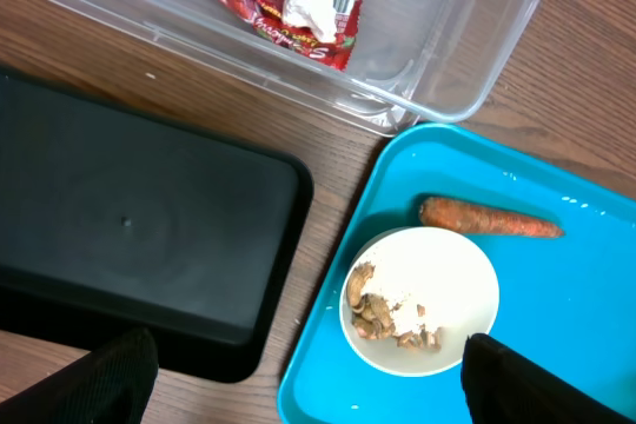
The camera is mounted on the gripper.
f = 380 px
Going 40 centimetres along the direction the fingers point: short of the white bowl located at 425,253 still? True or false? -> false
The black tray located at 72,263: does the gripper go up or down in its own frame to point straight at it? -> down
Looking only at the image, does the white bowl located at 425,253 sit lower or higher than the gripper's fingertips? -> higher
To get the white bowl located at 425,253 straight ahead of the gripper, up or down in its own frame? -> down
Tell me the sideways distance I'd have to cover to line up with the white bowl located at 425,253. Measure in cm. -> 9.1 centimetres right
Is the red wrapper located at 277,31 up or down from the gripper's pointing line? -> up
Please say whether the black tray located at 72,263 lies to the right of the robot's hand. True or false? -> false
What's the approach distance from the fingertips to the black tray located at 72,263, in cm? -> 19.1 centimetres
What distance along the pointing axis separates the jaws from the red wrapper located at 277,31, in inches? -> 8.3 inches
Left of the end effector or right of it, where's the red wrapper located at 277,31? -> left
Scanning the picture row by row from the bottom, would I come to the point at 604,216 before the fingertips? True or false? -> false
